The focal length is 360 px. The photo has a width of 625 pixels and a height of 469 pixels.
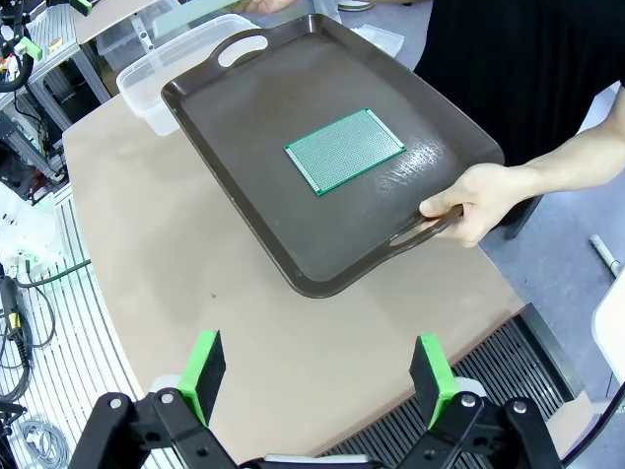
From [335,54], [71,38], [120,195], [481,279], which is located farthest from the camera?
[71,38]

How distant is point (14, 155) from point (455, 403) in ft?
7.163

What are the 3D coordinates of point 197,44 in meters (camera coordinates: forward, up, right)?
(0.748, 0.460, -0.278)

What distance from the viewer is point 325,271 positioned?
1.187 ft

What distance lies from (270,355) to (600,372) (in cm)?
160.7

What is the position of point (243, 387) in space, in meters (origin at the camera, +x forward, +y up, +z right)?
(0.490, -0.227, -0.102)

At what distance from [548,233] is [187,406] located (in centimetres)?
181.9

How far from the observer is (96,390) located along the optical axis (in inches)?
23.99

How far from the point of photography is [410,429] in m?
0.432

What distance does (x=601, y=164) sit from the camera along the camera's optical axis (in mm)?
358

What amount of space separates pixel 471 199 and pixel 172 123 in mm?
593

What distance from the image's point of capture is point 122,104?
2.505 feet

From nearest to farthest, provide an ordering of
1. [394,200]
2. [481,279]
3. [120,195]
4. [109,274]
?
[394,200]
[481,279]
[109,274]
[120,195]

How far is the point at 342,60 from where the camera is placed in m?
0.488

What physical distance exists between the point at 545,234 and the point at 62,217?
191.9 centimetres

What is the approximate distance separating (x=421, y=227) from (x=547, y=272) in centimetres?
143.3

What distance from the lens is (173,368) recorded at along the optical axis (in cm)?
50.4

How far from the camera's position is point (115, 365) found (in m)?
0.632

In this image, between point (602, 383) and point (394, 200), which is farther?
point (602, 383)

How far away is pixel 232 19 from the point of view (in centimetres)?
73.5

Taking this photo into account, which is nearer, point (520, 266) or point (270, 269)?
point (270, 269)

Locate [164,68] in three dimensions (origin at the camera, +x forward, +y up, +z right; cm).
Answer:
(74.3, 40.1, -35.7)

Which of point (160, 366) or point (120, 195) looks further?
point (120, 195)
